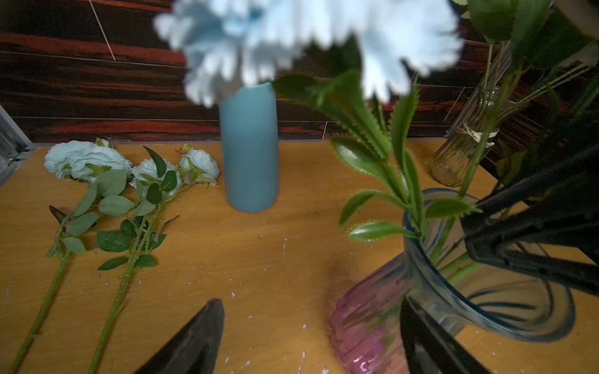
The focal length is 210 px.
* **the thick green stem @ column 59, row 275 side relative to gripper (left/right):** left
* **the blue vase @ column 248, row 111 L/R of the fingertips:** left
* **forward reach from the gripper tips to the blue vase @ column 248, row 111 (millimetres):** 223
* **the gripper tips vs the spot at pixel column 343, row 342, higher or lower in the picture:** higher
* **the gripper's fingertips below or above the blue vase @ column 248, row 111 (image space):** below
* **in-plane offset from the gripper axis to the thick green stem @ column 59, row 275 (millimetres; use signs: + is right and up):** [-319, -127]
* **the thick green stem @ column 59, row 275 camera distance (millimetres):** 270
